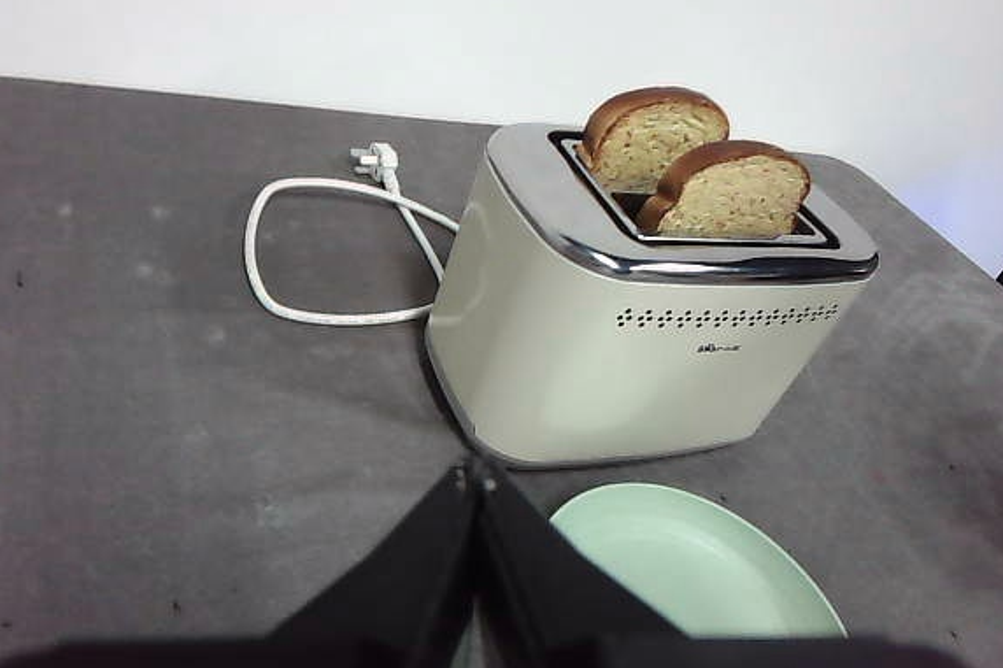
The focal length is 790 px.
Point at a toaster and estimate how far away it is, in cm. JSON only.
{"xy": [591, 341], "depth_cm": 43.8}
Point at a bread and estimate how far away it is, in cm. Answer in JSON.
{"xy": [728, 190], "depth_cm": 44.7}
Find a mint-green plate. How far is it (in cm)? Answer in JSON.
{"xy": [681, 551], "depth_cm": 49.6}
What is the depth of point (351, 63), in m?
0.82
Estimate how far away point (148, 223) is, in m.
0.61
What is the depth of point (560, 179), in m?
0.46
